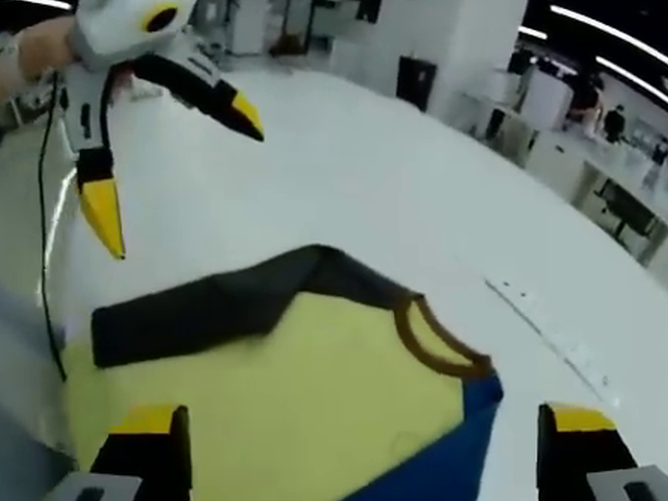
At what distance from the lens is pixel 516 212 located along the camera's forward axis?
2.138ft

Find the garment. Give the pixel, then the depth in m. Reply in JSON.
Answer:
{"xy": [292, 414], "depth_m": 0.266}

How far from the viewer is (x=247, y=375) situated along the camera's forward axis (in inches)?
11.47

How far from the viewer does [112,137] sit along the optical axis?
0.727 m

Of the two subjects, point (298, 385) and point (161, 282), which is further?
point (161, 282)

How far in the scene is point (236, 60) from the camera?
5.557m

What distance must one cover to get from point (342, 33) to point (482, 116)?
4321mm

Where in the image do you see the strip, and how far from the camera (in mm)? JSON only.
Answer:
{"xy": [564, 345], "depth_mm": 362}

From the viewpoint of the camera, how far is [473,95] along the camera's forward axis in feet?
7.415

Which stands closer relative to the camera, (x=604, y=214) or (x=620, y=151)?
(x=620, y=151)

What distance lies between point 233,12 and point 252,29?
0.590m

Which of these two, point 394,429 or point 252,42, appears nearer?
point 394,429

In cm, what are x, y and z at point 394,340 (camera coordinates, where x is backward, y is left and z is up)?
(-34.5, -6.8, -10.2)

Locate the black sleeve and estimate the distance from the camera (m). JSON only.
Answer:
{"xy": [203, 321], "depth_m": 0.326}

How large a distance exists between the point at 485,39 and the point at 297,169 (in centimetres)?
277.4

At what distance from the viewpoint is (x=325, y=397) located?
0.284 m

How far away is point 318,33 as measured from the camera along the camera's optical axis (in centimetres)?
587.2

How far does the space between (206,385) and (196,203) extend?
331 mm

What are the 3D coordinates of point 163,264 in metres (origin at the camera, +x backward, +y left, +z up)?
(-0.391, 0.233, -0.015)

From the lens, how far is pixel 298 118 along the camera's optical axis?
919 mm
